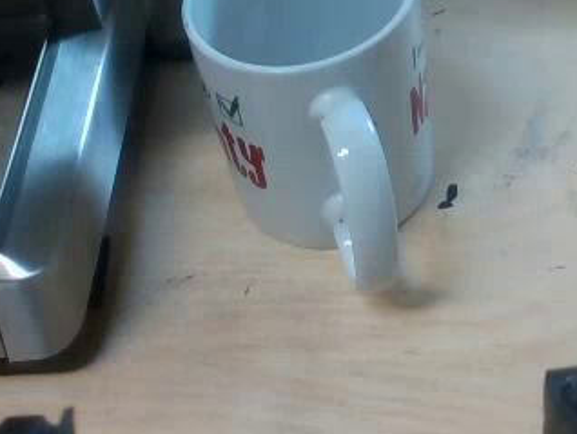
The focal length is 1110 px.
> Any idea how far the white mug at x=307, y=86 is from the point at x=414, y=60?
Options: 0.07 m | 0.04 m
0.04 m
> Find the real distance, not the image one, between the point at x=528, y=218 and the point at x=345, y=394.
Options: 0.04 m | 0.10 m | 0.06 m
0.10 m
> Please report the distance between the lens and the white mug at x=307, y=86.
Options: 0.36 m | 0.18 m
0.36 m
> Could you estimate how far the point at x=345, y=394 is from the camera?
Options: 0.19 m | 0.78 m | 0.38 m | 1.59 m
0.38 m
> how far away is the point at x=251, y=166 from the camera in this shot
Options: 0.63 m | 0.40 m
0.40 m
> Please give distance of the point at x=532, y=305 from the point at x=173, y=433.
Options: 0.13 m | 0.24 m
0.13 m
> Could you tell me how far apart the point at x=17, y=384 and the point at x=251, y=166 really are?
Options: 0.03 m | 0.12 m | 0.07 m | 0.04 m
0.12 m
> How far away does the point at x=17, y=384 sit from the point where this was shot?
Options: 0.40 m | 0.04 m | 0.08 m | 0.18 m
0.40 m
